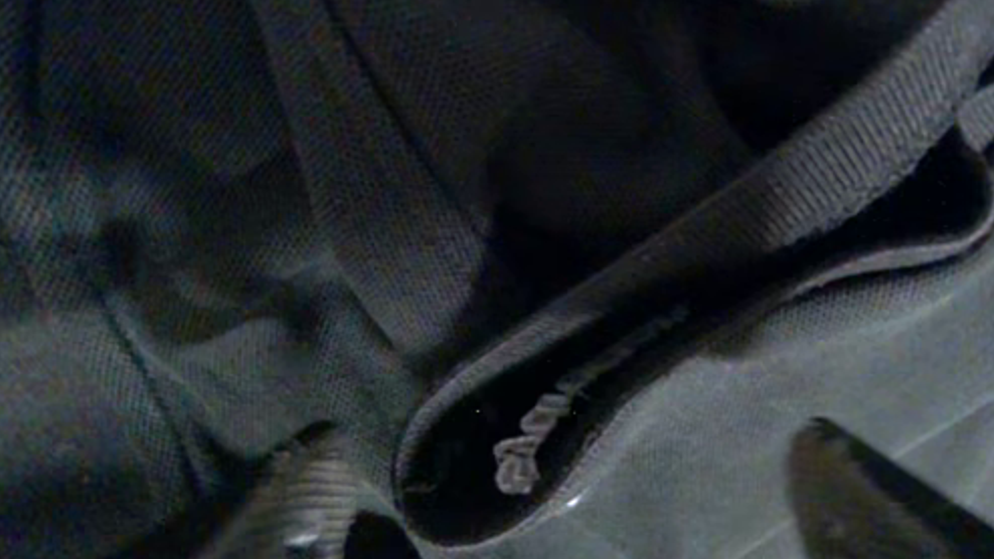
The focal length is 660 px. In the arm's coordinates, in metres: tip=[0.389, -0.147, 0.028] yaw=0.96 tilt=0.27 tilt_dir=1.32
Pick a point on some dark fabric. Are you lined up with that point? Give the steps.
Dark fabric: pixel (381, 119)
Going straight down, the gripper lands at: (546, 396)
Error right in the image ≈ -0.022 m
Error up in the image ≈ 0.044 m
Image right, in the arm's axes = (cos(yaw), sin(yaw)) = (cos(0.96), sin(0.96)) = (0.574, 0.819)
Image up, in the arm's axes = (-sin(yaw), cos(yaw)) = (-0.819, 0.574)
Move = error right · image right + error up · image up = -0.022 · (0.574, 0.819) + 0.044 · (-0.819, 0.574) = (-0.049, 0.007) m
Target = tip + move = (0.389, -0.147) + (-0.049, 0.007) = (0.340, -0.140) m
Distance to move = √((-0.049)² + 0.007²) = 0.049 m
Lined up (within 0.02 m)? 0.049 ≥ 0.02, so no
